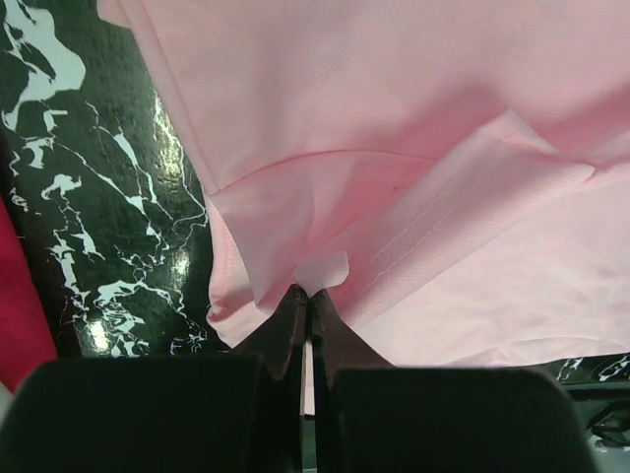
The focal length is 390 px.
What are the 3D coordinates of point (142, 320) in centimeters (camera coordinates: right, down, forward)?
(-12.0, 5.5, 26.3)

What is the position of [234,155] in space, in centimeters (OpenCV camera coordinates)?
(-4.0, -4.2, 18.8)

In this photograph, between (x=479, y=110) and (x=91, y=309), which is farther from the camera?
(x=91, y=309)

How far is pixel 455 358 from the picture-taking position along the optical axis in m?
0.33

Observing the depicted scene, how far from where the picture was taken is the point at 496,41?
0.17m

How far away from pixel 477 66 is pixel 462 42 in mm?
15

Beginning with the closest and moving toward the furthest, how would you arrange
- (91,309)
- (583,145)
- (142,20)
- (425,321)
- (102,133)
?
(142,20) < (102,133) < (583,145) < (91,309) < (425,321)

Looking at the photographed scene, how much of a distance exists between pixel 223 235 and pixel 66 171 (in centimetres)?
8.3

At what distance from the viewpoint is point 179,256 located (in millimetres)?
231

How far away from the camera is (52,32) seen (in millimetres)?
149

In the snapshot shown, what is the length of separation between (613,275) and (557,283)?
4.7 centimetres

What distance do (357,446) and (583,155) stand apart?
23.9 centimetres

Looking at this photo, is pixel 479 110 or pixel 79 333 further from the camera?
pixel 79 333

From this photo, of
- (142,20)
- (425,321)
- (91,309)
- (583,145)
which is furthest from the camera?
(425,321)

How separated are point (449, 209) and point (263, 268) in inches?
3.83

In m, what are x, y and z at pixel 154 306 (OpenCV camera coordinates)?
(-0.109, 0.045, 0.256)

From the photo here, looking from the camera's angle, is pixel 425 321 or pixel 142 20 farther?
pixel 425 321

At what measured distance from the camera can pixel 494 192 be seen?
18.0 cm

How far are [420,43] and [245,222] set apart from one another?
4.72 inches

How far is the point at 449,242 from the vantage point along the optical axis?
0.17m

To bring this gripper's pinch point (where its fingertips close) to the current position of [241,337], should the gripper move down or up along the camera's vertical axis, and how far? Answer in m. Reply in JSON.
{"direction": "down", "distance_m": 0.049}

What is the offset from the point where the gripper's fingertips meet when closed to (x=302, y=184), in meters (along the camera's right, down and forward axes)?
(-0.005, -0.048, 0.050)

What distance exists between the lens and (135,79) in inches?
6.47

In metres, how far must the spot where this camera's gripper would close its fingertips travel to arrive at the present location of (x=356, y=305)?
0.03

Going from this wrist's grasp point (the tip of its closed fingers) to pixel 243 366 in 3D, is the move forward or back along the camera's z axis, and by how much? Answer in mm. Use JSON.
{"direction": "back", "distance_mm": 114}

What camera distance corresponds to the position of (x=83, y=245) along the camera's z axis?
217 millimetres

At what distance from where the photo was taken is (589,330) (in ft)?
1.14
